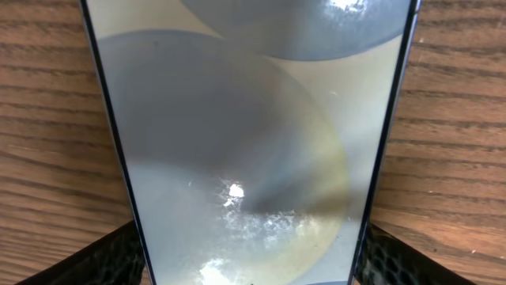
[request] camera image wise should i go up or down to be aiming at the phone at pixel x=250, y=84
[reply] Up
